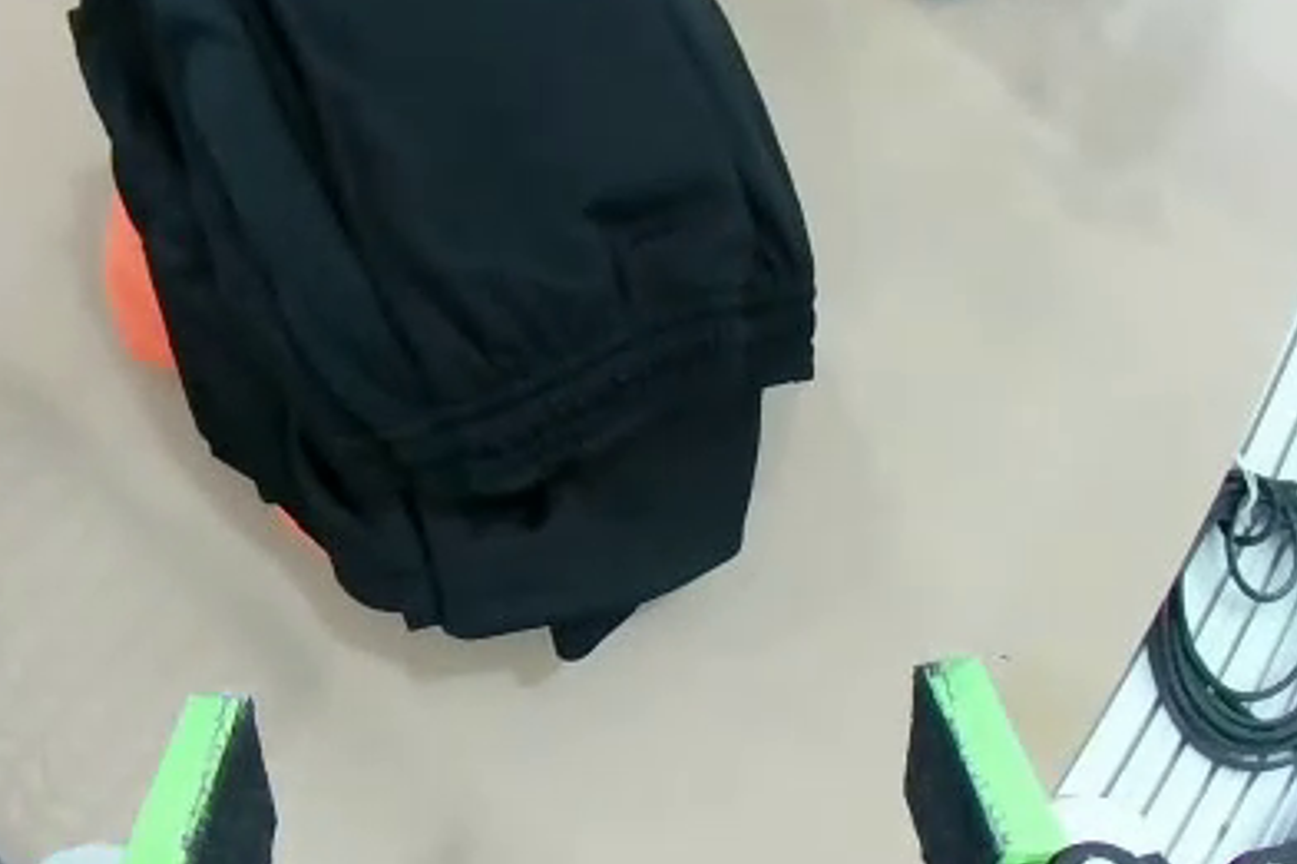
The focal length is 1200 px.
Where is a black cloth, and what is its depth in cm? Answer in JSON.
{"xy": [454, 173], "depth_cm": 30.4}
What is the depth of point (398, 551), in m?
0.354
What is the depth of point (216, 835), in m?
0.113
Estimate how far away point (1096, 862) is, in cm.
9.6
